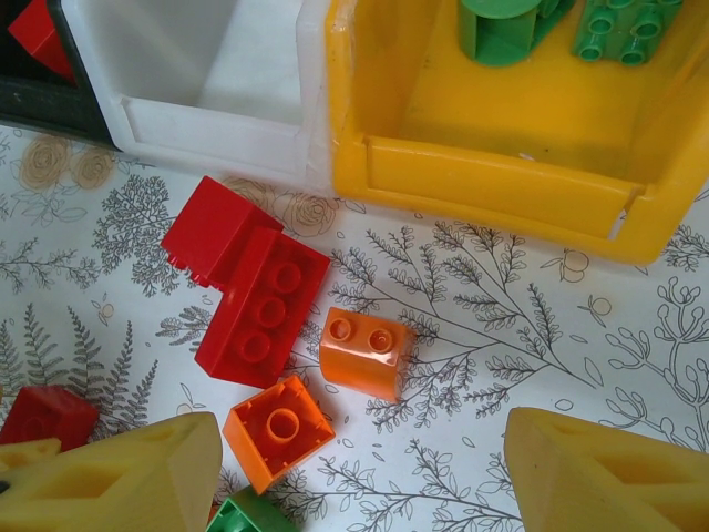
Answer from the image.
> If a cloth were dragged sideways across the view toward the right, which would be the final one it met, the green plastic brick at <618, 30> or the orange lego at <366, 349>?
the green plastic brick
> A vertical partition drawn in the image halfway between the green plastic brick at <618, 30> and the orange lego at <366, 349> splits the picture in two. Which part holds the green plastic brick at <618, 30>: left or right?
right
